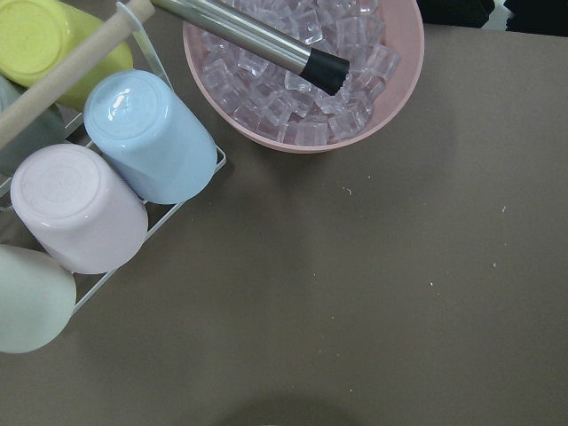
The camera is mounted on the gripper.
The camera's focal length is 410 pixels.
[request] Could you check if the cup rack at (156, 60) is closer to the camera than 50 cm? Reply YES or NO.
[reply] YES.
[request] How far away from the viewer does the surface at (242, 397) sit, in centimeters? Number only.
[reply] 38.8
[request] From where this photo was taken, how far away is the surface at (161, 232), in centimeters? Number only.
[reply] 40.1
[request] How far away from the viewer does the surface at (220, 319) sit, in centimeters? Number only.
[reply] 39.5
